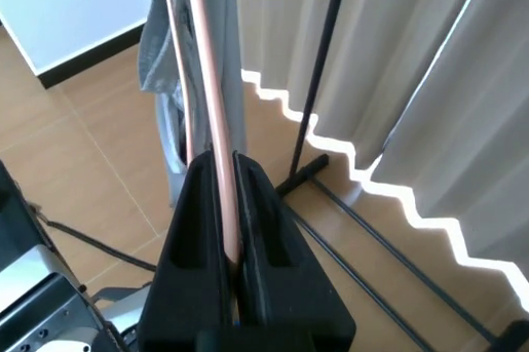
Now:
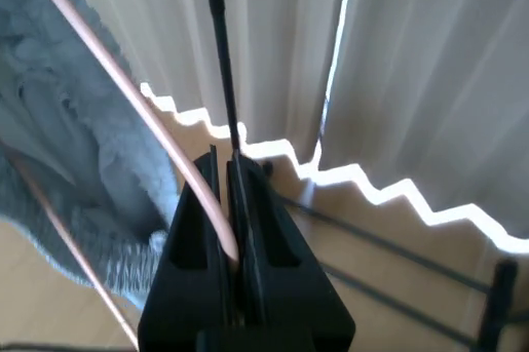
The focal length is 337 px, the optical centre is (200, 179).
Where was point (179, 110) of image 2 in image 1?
[262, 86]
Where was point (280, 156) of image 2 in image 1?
[341, 154]
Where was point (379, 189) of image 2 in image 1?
[423, 217]
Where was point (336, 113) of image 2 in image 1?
[409, 128]
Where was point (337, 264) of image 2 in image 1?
[355, 264]
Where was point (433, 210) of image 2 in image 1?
[470, 254]
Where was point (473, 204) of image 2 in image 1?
[513, 263]
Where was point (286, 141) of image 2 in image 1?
[350, 144]
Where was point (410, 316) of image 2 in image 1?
[406, 332]
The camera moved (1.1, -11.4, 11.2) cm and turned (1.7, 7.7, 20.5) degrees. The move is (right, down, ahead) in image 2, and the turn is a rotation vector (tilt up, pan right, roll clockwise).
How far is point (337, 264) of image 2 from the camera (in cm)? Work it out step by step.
Same point in image 1: (355, 264)
Lens distortion: small
With the camera's turn undone = (355, 264) rotated by (-1.7, -7.7, -20.5) degrees = (325, 220)
Shift in y = 220 - 264 = -44 px
Pixels from centre = 220 - 179 = 41 px
Depth = (focal length * move down - pixels from centre * move ahead) / shift = (337 * (-11.4) - 41 * 11.2) / (-44) = (-3841.8 - 459.2) / (-44) = -4301 / (-44) = 97.8 cm
